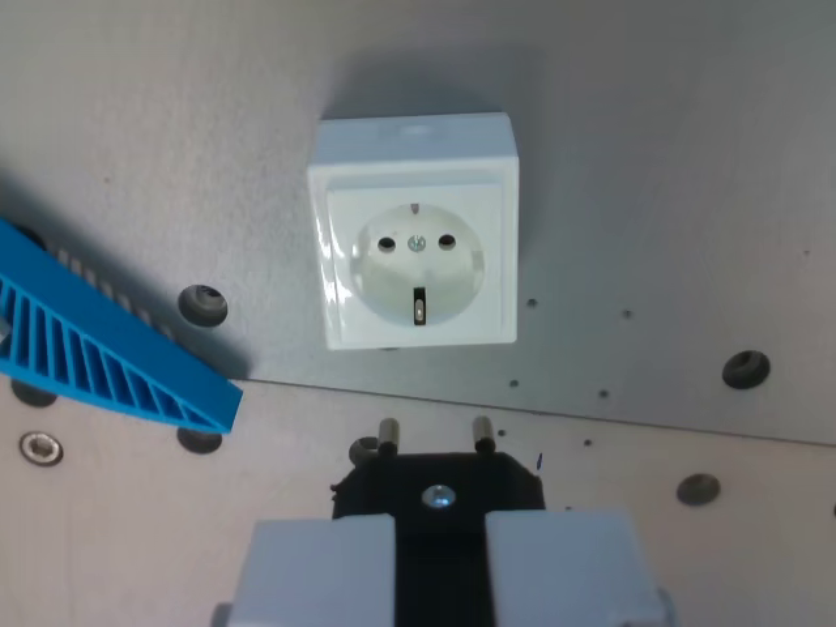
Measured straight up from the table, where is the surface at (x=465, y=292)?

4.4 cm.

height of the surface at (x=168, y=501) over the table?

0.0 cm.

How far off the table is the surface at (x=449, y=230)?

4.1 cm.

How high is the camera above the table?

25.4 cm.

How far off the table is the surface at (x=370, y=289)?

4.6 cm.

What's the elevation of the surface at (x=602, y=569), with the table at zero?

18.3 cm.

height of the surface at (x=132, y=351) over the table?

2.5 cm.

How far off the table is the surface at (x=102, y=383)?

2.7 cm.

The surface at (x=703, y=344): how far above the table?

0.0 cm.

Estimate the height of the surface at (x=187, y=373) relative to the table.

1.8 cm.

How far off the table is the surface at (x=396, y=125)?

1.8 cm.

